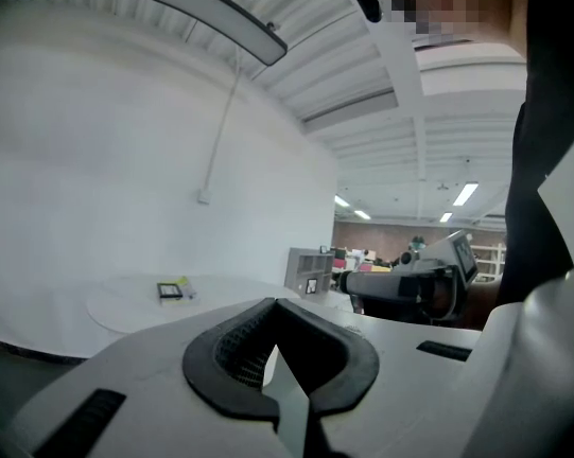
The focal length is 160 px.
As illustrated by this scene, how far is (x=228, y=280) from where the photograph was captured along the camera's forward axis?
1119 millimetres

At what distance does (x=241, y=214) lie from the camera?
1274 mm

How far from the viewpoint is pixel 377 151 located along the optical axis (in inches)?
84.31

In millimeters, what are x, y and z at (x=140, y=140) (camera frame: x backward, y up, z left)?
(-663, 541, 886)

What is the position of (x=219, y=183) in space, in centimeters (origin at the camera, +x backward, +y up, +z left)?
(-110.3, 33.9, 50.6)

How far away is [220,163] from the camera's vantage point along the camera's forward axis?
108.7 cm

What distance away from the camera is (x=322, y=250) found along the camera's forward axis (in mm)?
2223

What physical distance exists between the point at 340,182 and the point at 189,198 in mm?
3360

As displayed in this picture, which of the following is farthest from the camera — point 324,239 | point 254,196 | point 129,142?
point 324,239

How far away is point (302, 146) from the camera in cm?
179.4

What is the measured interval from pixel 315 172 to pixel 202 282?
1.797 m

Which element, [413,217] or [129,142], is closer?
[129,142]

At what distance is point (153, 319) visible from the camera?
0.446 metres

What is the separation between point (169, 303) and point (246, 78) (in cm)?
186.8

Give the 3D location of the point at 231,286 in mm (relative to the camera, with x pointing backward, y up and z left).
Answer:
(-1016, -397, 368)

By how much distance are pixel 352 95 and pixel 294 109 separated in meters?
0.667

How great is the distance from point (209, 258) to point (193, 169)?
65.8 cm

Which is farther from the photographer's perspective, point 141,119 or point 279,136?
point 279,136

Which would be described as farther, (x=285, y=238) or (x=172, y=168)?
(x=285, y=238)

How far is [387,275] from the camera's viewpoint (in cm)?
14.5

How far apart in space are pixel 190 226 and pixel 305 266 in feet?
4.380

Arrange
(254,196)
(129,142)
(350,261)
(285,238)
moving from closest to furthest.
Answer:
(129,142), (254,196), (285,238), (350,261)

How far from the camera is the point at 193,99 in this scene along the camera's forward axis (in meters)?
0.847
